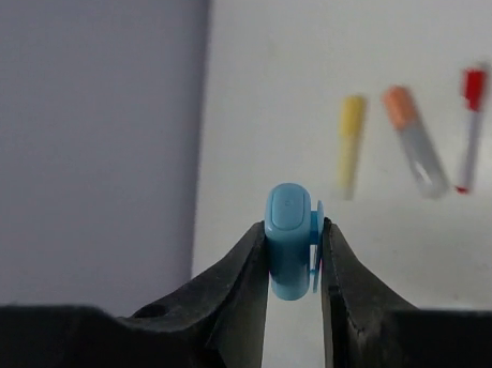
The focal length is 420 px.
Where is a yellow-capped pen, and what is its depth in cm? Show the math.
Position in the image: (353, 111)
Edges: (340, 196), (355, 96)
Size in the image = sqrt((355 - 340)**2 + (196 - 96)**2) = 101 px
Actual size ~ 11.8 cm
Distance = focal length * actual size / size in the image = 420 * 11.8 / 101 = 49.1 cm
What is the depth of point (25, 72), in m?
0.700
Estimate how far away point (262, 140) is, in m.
0.655
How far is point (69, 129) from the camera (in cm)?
74.5
